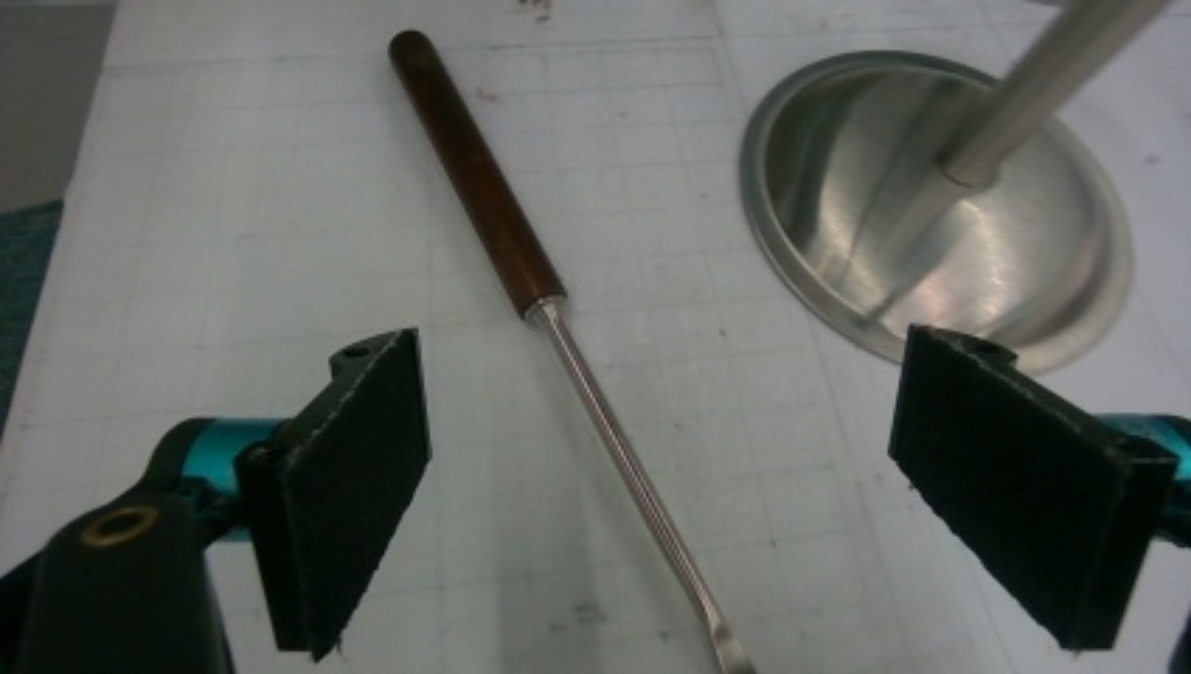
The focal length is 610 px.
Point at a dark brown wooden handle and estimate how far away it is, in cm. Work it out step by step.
Location: (518, 259)
Opposite edges: (453, 179), (493, 159)
Size in pixels = sqrt((493 - 453)^2 + (179 - 159)^2) = 45 px
Actual size: about 1.5 cm
Depth = focal length * actual size / size in pixels = 610 * 1.5 / 45 = 20.3 cm
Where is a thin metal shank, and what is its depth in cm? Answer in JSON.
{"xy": [543, 313], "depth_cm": 19.2}
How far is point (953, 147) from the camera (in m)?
0.21
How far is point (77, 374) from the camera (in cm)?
18.4
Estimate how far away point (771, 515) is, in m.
0.18
